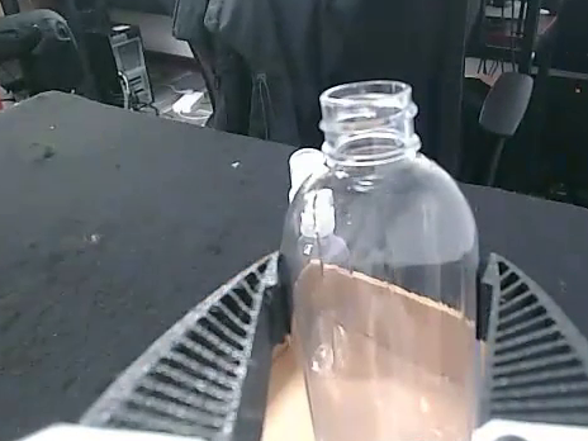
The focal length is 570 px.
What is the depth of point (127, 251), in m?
0.423
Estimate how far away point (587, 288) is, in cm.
38.4
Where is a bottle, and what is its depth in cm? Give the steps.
Location: (384, 303)
Opposite edges: (291, 280), (476, 278)
Size in the image = √((476 − 291)² + (280 − 278)²) = 185 px
Actual size ≈ 4.0 cm
Distance = focal length × actual size ÷ size in the image = 570 × 4.0 ÷ 185 = 12.3 cm
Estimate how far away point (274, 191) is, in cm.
48.7
